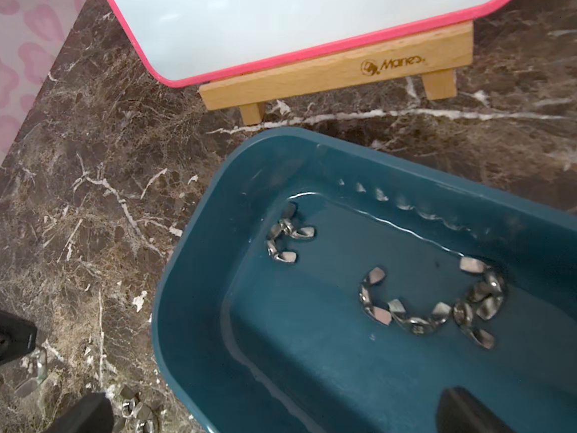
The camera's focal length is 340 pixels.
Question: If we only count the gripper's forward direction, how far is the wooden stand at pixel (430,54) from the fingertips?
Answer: 15.2 centimetres.

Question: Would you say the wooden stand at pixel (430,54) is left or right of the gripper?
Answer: Right.

